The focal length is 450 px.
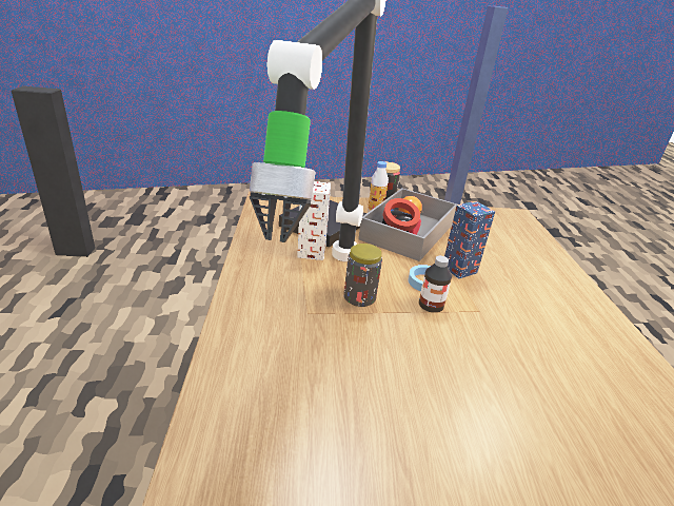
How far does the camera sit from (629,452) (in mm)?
794

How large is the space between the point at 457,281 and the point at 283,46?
807 mm

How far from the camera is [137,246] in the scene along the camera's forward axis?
261.5 centimetres

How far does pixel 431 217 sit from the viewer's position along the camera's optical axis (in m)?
1.547

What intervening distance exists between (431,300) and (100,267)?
1.988 m

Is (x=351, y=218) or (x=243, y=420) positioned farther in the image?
(x=351, y=218)

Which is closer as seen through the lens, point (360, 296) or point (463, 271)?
point (360, 296)

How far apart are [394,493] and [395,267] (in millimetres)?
658

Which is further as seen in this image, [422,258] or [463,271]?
[422,258]

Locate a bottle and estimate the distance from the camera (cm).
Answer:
(378, 187), 147.9 cm

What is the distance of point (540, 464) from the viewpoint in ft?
2.489

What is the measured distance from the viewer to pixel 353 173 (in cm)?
112.5

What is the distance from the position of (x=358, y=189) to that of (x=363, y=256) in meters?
0.218

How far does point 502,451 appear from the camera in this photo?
2.538 ft

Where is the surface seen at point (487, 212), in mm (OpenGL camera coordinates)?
(384, 104, -1158)

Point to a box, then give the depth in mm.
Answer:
(468, 238), 1172 mm

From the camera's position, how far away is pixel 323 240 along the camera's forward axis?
122.2 cm

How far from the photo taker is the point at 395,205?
1.378 meters

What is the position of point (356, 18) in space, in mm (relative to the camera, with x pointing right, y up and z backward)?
(34, 413, -796)
